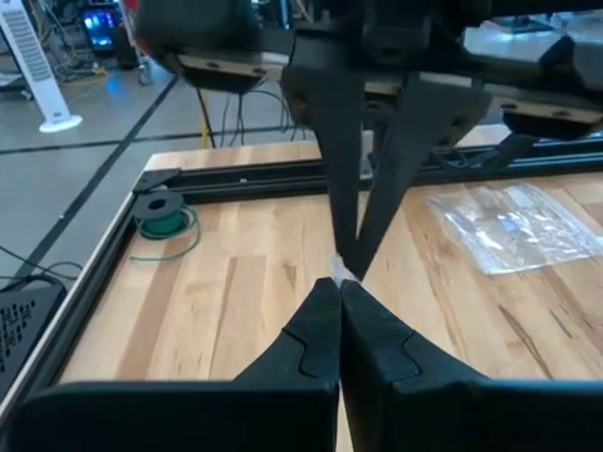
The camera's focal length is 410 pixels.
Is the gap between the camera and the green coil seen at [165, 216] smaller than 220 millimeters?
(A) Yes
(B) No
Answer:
(B)
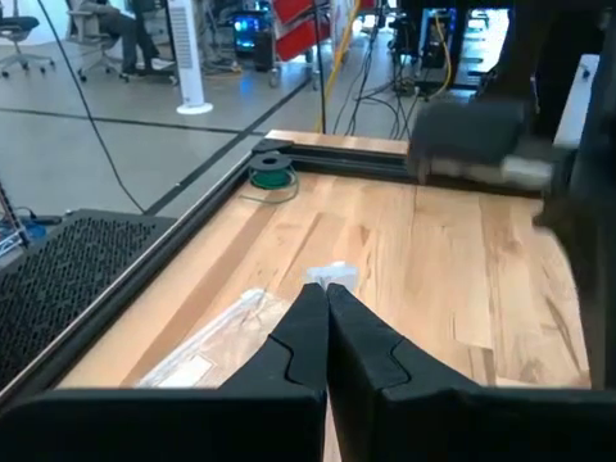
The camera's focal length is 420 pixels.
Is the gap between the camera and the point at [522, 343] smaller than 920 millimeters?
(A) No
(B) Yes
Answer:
(B)
